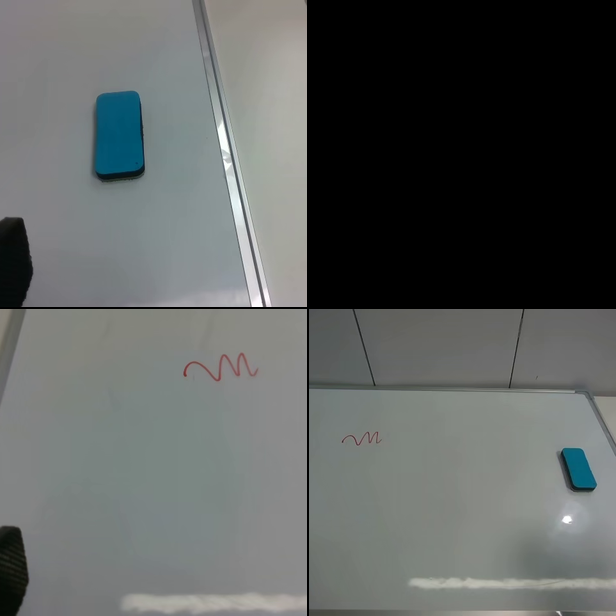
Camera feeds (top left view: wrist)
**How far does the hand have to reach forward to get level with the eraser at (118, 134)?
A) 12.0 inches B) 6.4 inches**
A

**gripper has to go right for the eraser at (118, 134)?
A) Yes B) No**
B

